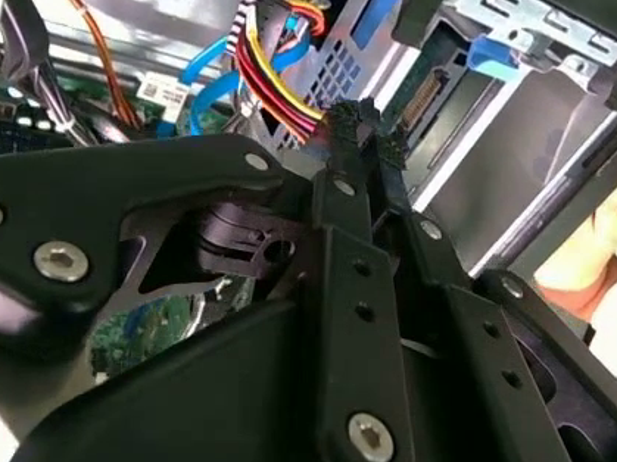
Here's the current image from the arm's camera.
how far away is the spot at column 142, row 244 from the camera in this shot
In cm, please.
9.5 cm.
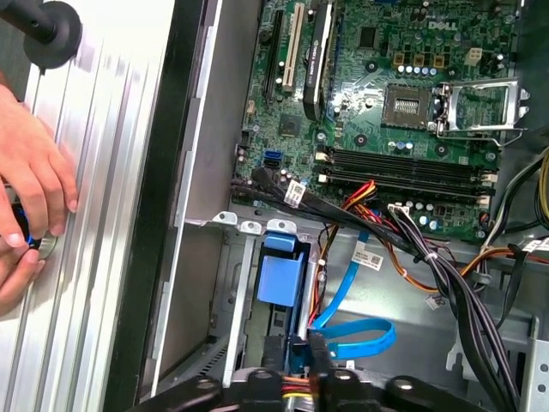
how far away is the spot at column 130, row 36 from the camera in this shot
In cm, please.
40.0 cm.
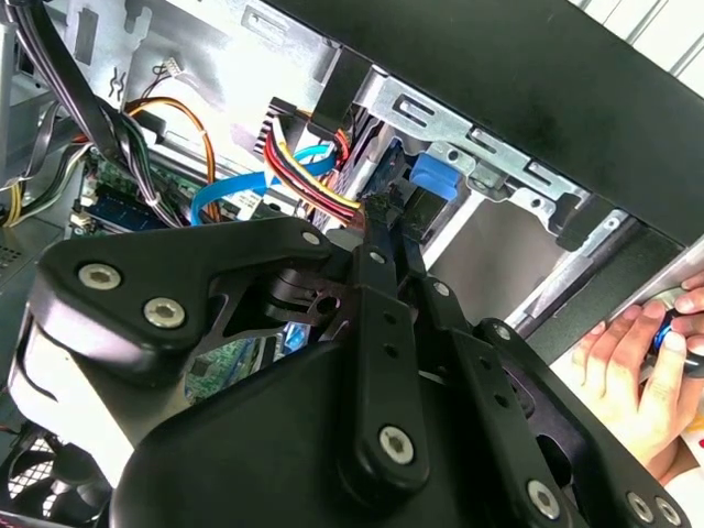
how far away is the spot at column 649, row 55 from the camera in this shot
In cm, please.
26.7 cm.
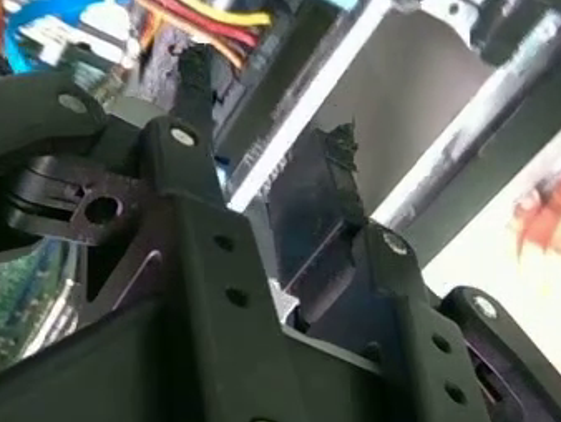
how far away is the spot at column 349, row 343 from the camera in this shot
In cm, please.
10.8 cm.
